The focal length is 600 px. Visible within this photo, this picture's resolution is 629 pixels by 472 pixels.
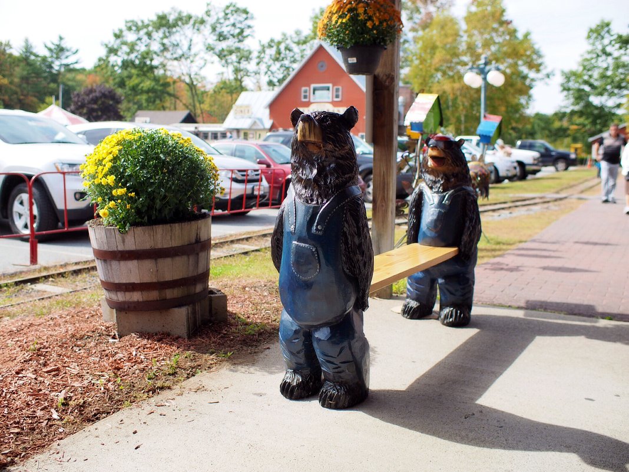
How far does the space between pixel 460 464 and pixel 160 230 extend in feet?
8.15

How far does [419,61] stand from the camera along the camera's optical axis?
1575 inches

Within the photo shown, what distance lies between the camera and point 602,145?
1641 centimetres

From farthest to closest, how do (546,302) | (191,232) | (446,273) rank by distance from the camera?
(546,302), (446,273), (191,232)

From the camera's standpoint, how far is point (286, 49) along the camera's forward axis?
71000mm

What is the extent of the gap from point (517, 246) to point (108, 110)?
53553 millimetres

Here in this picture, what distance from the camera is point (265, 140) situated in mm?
18531

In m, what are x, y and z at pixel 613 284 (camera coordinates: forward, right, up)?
(7.01, 3.50, -0.56)

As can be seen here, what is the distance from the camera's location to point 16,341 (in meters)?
4.34

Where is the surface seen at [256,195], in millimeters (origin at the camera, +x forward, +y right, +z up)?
(12312, -1192, 823)

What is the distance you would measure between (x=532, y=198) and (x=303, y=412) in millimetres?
16361

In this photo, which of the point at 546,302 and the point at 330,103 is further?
the point at 330,103

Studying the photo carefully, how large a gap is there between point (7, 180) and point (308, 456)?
293 inches

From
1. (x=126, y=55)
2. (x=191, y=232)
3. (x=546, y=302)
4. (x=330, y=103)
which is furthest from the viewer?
(x=126, y=55)

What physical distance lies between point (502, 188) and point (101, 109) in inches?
1756

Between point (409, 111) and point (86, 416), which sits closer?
point (86, 416)

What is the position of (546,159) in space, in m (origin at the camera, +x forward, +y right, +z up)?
(39.03, 15.13, 4.95)

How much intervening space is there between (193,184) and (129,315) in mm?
1083

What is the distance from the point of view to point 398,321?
207 inches

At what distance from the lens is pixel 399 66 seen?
19.4 ft

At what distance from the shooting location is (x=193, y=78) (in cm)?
6988

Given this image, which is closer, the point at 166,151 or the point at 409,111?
the point at 166,151

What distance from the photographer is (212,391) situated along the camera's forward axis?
371cm
